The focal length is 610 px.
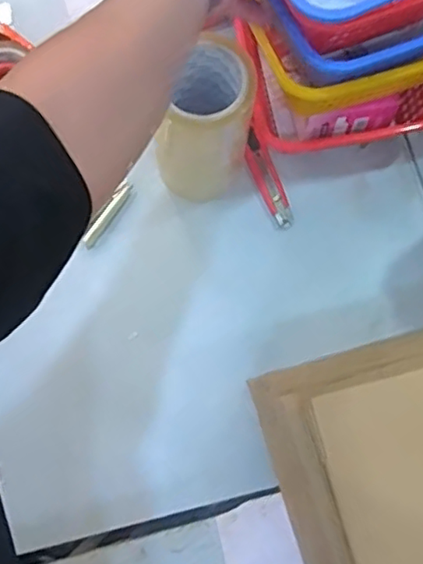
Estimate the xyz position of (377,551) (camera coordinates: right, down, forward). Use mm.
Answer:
(131, 211, 490)

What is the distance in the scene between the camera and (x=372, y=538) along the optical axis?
1.619ft

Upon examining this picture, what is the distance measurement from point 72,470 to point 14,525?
0.255 ft

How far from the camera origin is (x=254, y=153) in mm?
734

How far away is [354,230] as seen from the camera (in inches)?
28.77

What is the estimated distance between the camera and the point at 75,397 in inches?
26.93

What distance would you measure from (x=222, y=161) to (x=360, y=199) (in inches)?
7.91

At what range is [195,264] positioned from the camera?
2.378 feet

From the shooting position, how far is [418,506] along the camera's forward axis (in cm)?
49.5

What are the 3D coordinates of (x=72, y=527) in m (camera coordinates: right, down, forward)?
(-0.147, 0.257, 0.650)

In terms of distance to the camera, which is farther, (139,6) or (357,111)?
(357,111)

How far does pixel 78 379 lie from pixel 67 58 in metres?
0.41

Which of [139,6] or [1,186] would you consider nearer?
[1,186]

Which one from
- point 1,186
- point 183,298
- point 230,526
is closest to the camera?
point 1,186

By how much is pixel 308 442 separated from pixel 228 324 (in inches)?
8.24

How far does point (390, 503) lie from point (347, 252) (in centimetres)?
31.1

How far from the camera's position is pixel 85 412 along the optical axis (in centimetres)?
68.1

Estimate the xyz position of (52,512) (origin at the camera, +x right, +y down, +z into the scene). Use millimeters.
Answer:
(-168, 242, 651)

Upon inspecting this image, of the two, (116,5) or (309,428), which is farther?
(309,428)

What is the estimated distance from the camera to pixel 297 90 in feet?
1.97

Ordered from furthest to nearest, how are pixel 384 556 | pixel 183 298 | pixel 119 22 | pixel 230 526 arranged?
1. pixel 183 298
2. pixel 230 526
3. pixel 384 556
4. pixel 119 22

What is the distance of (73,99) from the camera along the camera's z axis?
0.37 meters

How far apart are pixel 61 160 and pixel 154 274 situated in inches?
15.09
